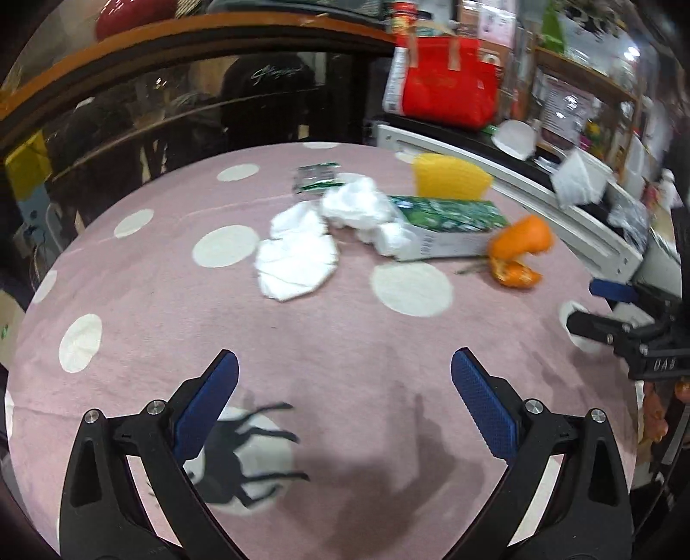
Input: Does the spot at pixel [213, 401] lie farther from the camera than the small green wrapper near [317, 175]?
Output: no
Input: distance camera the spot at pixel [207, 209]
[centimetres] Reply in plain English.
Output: The spot at pixel [207, 209] lies at roughly 30.1cm from the camera.
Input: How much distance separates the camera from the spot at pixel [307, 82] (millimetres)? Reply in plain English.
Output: From the viewpoint of this photo, the spot at pixel [307, 82] is 1000mm away.
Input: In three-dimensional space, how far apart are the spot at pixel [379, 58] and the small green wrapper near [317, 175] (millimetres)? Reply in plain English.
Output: distance from the spot at pixel [379, 58] to the small green wrapper near [317, 175] is roughly 1024mm
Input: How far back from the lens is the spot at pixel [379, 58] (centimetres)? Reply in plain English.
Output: Relative to the camera, the spot at pixel [379, 58] sits at a depth of 86.4cm.
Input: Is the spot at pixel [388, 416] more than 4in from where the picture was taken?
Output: yes
